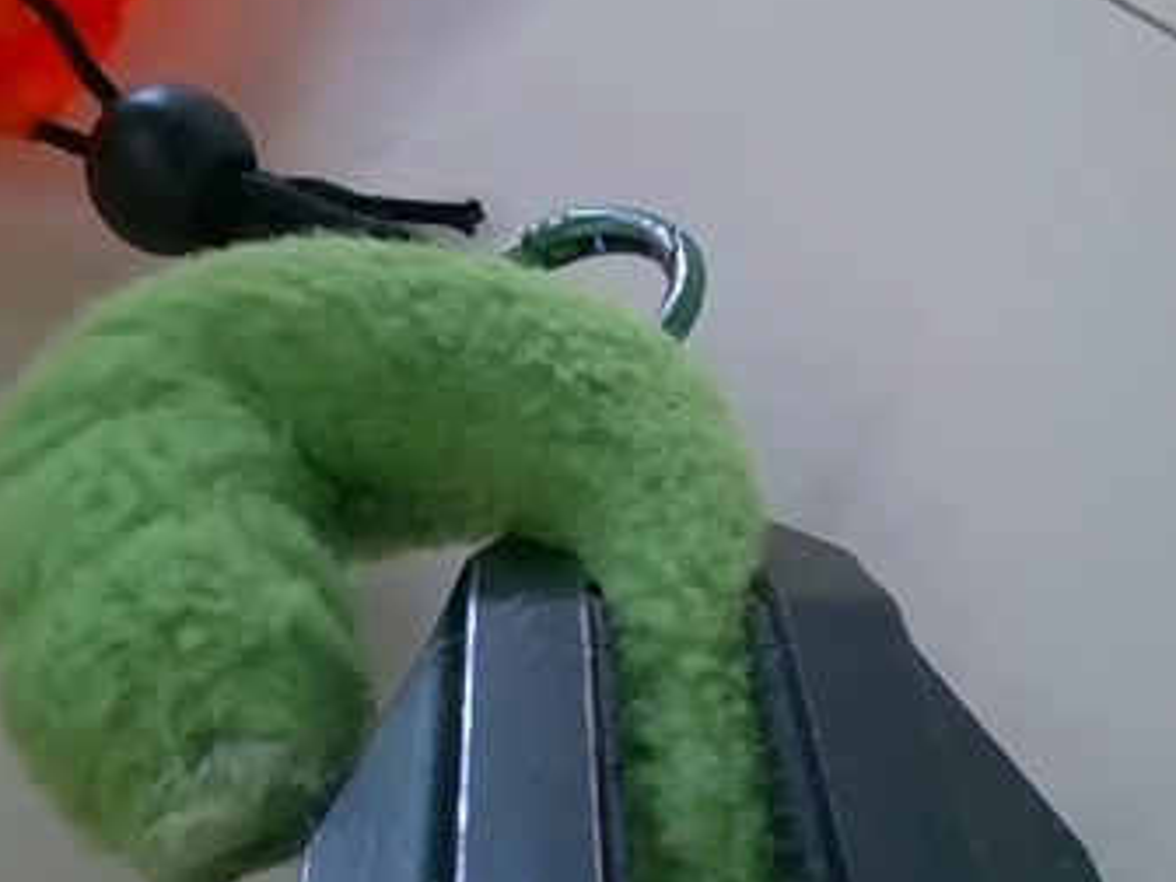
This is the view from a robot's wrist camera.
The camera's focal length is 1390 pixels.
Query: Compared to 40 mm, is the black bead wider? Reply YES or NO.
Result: NO.
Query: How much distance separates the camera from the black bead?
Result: 143 mm.
